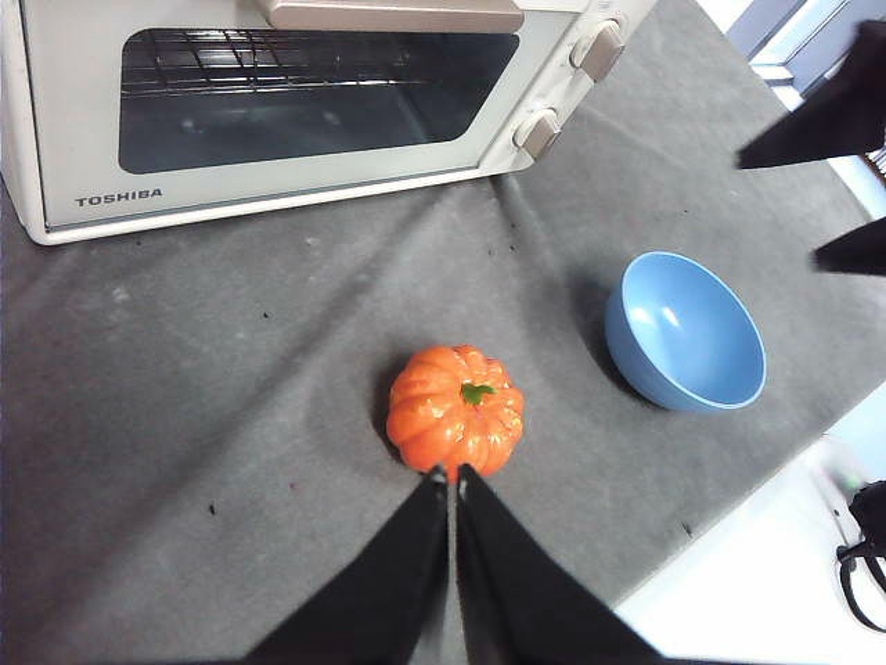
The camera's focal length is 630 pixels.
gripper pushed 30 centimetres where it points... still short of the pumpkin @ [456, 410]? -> No
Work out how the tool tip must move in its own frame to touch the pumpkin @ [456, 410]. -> Right by 0.1 centimetres; down by 9.2 centimetres; forward by 19.9 centimetres
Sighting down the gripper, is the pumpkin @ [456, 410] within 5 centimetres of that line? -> No
